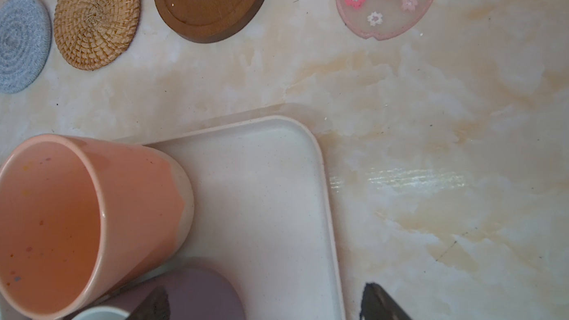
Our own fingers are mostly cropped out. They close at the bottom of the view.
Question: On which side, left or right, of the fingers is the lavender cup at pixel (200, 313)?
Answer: Left

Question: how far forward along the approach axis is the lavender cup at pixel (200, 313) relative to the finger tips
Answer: Roughly 4.0 cm

